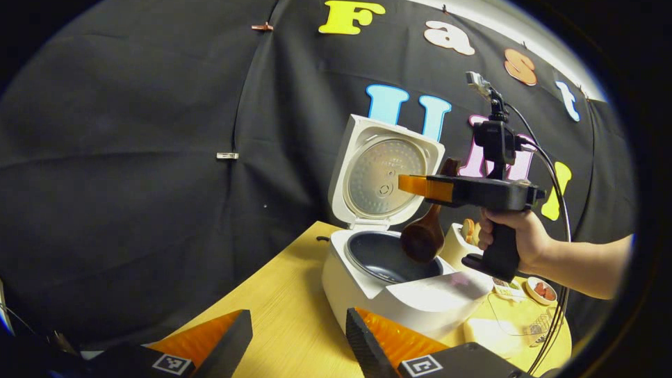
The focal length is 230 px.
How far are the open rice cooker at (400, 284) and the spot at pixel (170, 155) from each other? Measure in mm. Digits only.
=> 721
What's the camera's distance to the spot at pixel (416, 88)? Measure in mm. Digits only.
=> 738
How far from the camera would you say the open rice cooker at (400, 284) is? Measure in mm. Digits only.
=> 247
